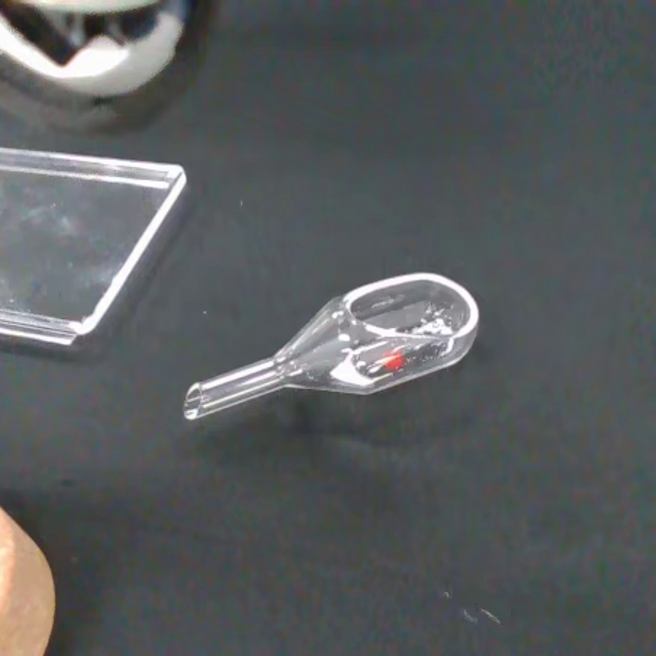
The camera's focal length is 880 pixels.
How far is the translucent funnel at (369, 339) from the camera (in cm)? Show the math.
Actual size: about 10.6 cm
Edges: (186, 400), (475, 304)
Size in the image = sqrt((475 - 186)^2 + (400 - 304)^2) = 305 px
Distance = focal length * actual size / size in the image = 880 * 10.6 / 305 = 30.6 cm
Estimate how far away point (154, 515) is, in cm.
29.3
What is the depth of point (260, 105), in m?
0.427
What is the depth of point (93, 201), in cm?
39.7
